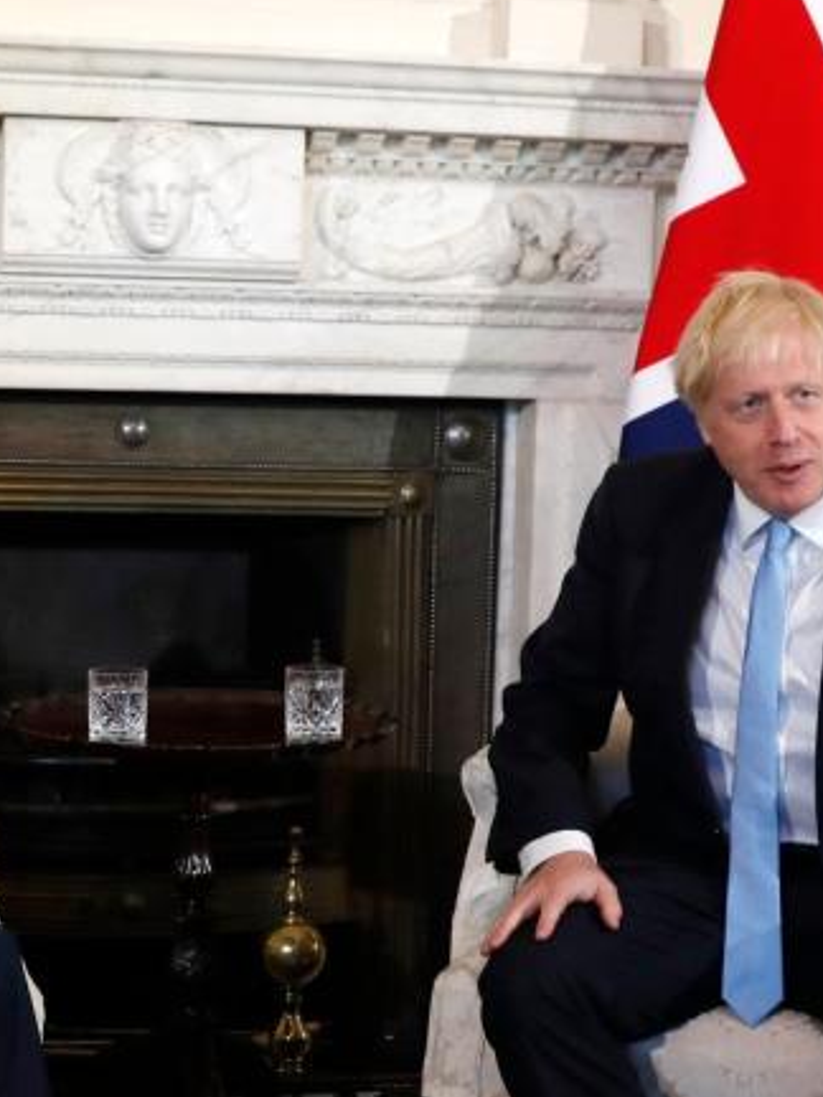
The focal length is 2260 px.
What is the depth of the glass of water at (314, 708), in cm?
297.3
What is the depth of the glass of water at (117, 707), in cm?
296.3
